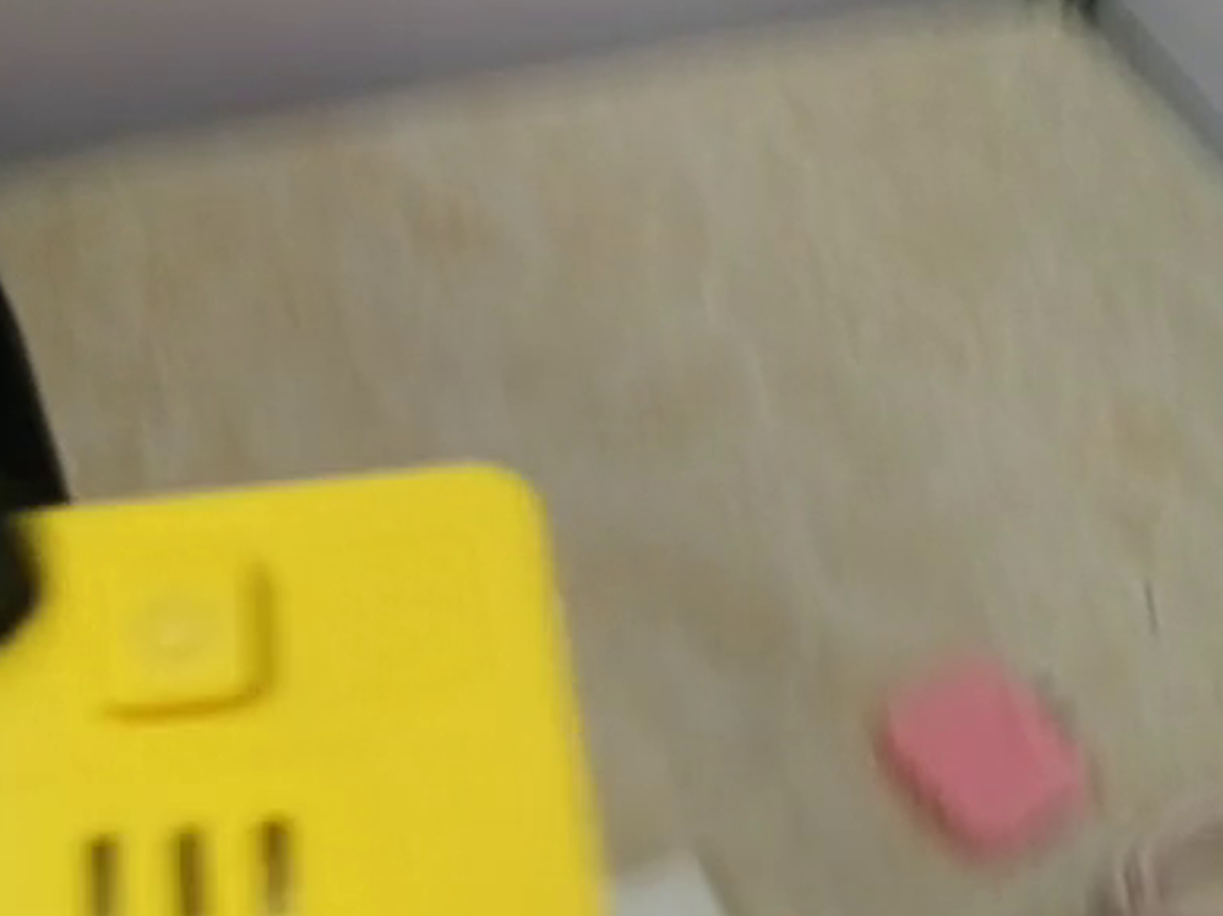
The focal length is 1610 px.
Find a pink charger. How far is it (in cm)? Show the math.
Pixel: (974, 740)
Opposite edges: (915, 683), (1054, 829)
Span in the image = sqrt((1054 - 915)**2 + (829 - 683)**2) = 202 px
True span ~ 7.0 cm
Depth = focal length * true span / span in the image = 1610 * 7.0 / 202 = 55.8 cm
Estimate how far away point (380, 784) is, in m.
0.108
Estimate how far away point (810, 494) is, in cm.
63.0
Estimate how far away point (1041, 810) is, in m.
0.519
